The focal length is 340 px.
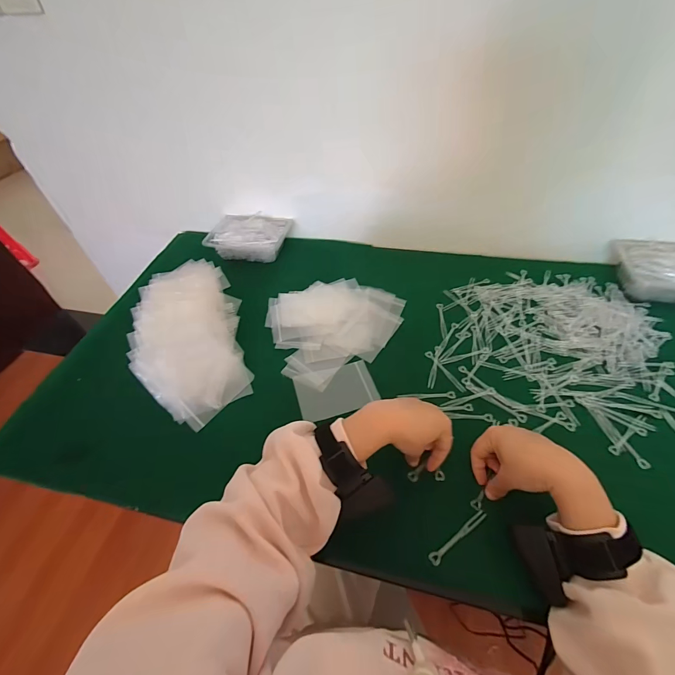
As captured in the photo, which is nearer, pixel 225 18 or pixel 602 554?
pixel 602 554

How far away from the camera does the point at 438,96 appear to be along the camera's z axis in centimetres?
79.5

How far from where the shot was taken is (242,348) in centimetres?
57.4

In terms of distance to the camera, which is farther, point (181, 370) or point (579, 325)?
point (579, 325)

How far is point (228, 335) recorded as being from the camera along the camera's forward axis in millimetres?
575

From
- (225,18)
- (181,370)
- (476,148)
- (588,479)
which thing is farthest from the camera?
(476,148)

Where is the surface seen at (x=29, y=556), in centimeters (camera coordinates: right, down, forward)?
(-97.3, 68.7, 105.5)

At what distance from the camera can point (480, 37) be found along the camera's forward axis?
2.343ft

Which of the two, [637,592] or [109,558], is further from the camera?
[109,558]

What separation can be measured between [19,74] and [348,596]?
1122 mm

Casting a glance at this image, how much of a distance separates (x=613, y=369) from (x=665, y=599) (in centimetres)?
32.5

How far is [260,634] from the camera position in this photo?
0.254 meters

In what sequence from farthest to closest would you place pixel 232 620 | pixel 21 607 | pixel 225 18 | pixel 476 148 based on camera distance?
pixel 21 607
pixel 476 148
pixel 225 18
pixel 232 620

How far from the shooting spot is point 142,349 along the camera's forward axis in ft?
1.695

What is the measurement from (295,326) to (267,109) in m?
0.567

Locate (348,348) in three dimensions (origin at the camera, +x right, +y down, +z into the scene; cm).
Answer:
(1.7, 1.7, 57.5)

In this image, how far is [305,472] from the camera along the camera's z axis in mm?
349

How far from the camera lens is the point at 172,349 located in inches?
20.16

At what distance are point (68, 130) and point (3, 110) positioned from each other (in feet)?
0.406

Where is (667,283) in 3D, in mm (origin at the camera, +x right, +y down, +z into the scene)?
(555, -93, 582)

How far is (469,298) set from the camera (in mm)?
647

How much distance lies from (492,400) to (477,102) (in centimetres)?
70.4

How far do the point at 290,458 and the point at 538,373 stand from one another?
40.7cm
